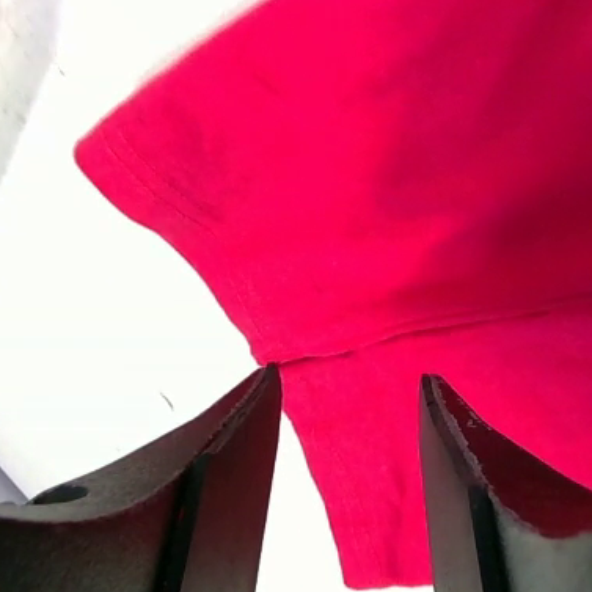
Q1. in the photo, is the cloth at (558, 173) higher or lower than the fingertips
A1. higher

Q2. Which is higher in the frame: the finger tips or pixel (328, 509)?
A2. the finger tips

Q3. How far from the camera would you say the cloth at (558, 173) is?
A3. 157 millimetres

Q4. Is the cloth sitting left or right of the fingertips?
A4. right

